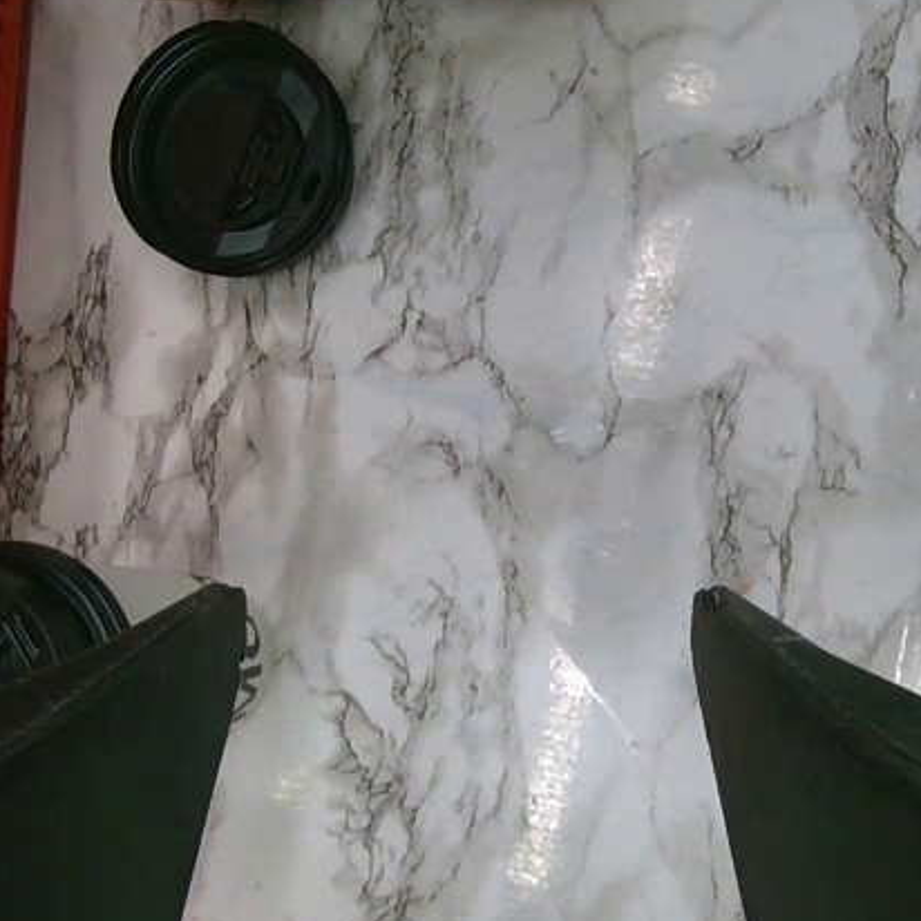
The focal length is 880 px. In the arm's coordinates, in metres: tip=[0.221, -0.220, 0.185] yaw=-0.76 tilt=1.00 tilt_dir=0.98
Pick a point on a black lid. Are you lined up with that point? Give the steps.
Black lid: pixel (231, 162)
Spot straight below the gripper: (610, 596)
Offset right in the image ~ -0.140 m
Offset up in the image ~ 0.168 m
Image right, in the arm's axes = (cos(yaw), sin(yaw)) = (cos(-0.76), sin(-0.76)) = (0.725, -0.689)
Image up, in the arm's axes = (-sin(yaw), cos(yaw)) = (0.689, 0.725)
Move = offset right * image right + offset up * image up = -0.140 * (0.725, -0.689) + 0.168 * (0.689, 0.725) = (0.014, 0.218) m
Goal = tip + move = (0.221, -0.220) + (0.014, 0.218) = (0.235, -0.002) m
Distance to move = sqrt(0.014**2 + 0.218**2) = 0.218 m
Lined up (within 0.02 m)? 0.218 >= 0.02, so no
